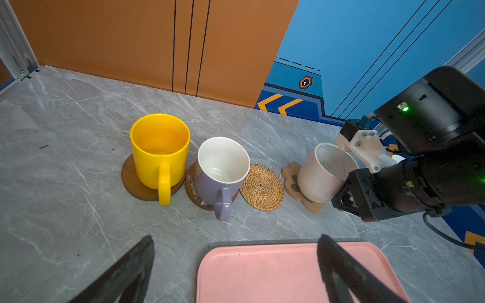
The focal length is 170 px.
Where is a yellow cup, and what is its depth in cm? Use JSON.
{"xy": [160, 133], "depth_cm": 29.1}
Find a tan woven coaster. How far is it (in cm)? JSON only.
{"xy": [261, 187], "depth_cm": 37.4}
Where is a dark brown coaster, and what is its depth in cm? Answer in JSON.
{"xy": [139, 191], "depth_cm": 28.7}
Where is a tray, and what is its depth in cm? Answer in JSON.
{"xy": [266, 274], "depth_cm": 27.4}
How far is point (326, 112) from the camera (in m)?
0.666
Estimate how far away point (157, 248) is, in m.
0.254
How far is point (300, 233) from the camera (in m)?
0.340
